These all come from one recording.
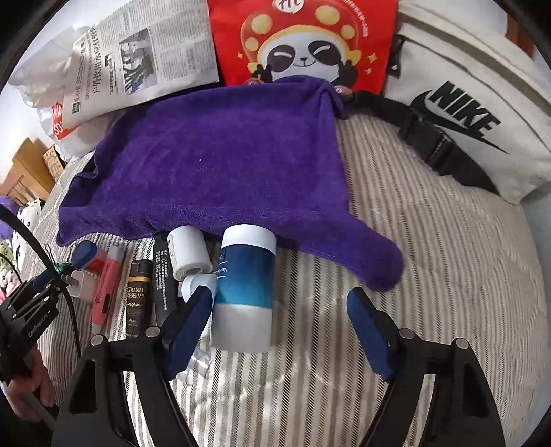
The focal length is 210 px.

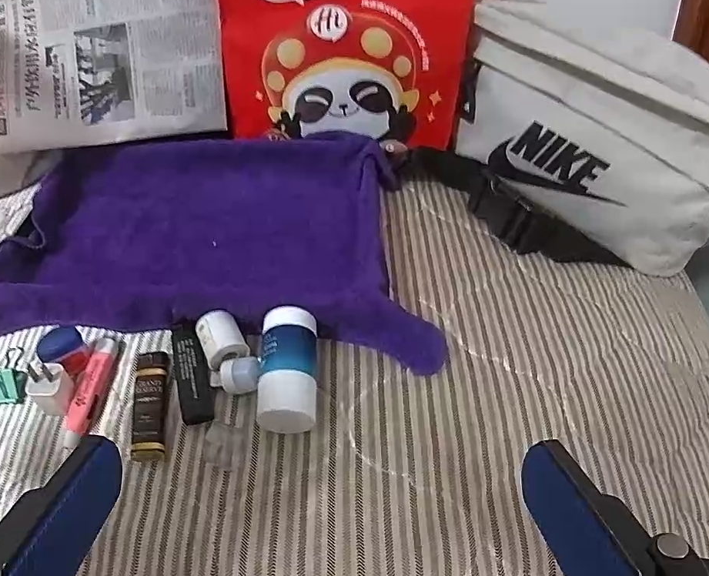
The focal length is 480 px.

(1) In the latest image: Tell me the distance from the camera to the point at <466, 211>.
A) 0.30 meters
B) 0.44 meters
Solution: B)
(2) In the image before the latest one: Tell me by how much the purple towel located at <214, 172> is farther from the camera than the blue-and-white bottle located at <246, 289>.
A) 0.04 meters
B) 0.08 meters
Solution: B)
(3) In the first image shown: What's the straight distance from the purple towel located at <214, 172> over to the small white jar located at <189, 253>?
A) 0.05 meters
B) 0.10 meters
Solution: B)
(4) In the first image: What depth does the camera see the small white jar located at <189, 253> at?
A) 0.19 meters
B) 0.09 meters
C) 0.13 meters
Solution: C)
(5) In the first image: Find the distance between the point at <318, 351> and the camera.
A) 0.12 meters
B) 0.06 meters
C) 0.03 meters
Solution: A)
